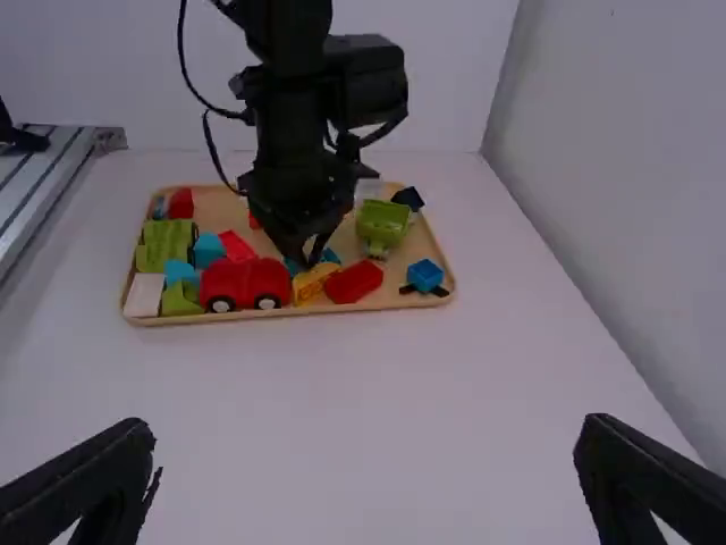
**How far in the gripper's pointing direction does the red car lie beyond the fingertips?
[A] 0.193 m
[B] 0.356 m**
B

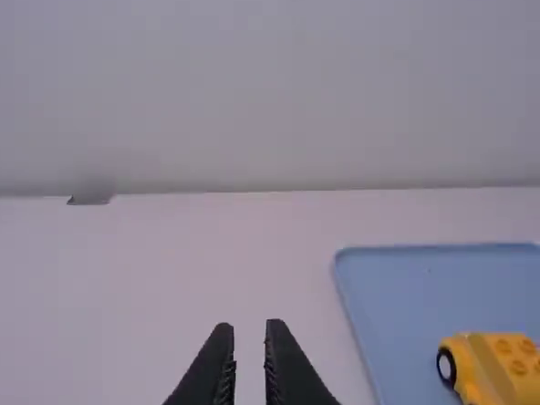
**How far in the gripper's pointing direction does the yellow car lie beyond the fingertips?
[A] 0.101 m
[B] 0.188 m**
A

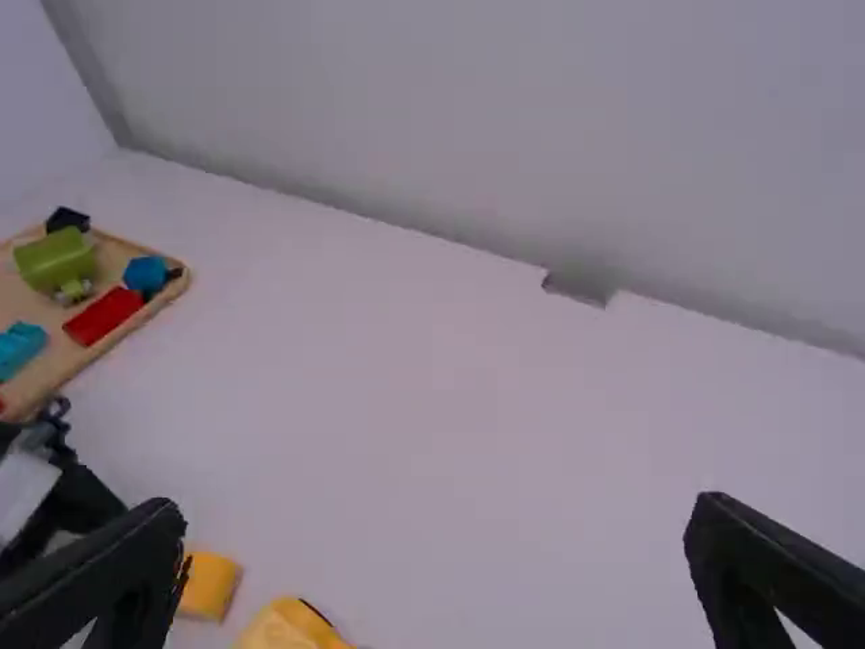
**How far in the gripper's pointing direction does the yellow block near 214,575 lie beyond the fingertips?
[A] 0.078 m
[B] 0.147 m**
B

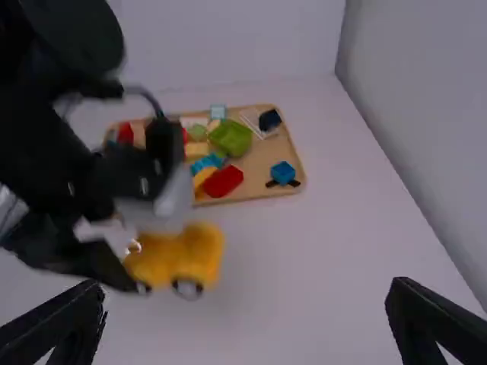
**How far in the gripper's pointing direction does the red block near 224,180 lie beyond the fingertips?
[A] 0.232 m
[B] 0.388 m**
B

